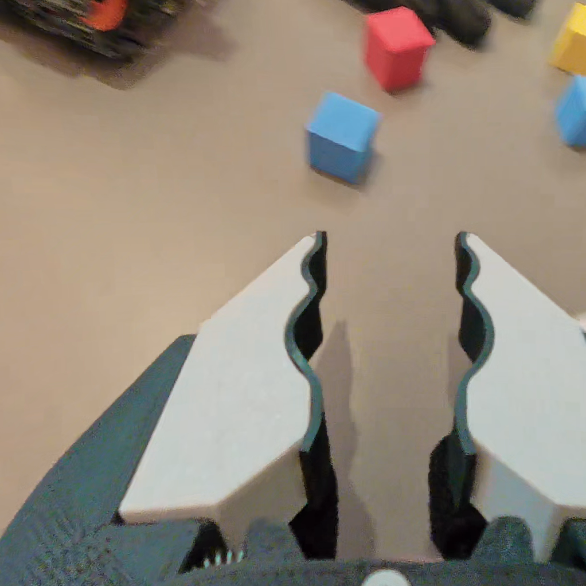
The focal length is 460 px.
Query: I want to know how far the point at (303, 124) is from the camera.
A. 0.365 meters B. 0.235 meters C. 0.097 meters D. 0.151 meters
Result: B
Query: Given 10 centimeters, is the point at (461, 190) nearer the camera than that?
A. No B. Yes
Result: A
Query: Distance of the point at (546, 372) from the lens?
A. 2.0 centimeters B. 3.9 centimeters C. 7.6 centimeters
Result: C
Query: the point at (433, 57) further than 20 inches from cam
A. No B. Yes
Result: A
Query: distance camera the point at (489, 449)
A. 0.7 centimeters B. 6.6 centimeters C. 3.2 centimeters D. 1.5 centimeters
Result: B
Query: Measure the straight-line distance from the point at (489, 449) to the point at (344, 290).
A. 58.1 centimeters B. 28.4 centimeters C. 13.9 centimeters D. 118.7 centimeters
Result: C
